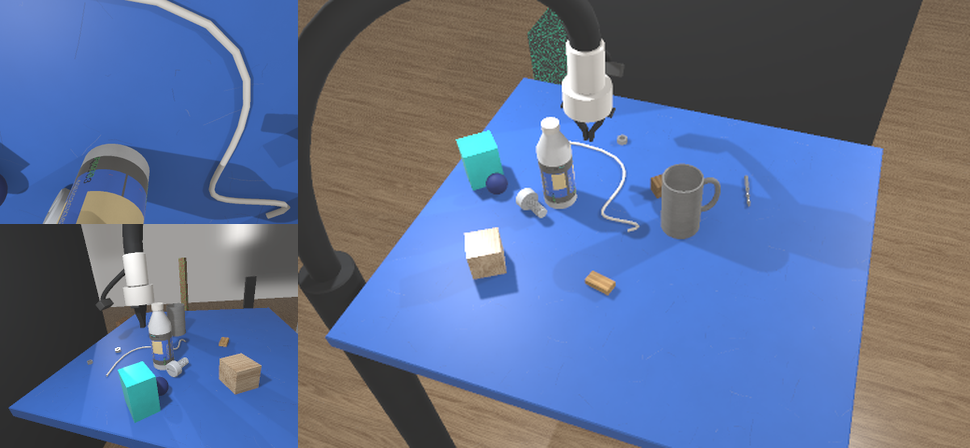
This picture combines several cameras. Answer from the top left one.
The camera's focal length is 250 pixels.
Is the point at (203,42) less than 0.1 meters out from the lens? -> no
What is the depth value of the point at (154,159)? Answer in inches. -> 8.6 inches
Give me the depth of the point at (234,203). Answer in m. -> 0.239 meters
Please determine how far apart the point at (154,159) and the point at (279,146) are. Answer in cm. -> 10.2 centimeters
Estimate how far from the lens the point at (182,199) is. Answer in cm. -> 24.2 centimeters
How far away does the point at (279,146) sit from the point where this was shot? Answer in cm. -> 19.9 centimeters
